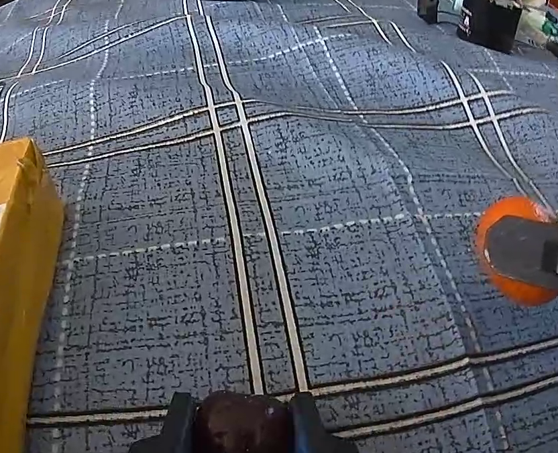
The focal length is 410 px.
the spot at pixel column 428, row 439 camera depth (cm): 11.6
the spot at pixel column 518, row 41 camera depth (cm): 35.5
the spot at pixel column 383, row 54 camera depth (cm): 24.8
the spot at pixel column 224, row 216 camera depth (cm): 17.7
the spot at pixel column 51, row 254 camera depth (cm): 15.2
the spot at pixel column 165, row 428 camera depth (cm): 9.1
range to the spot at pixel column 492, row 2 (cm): 29.8
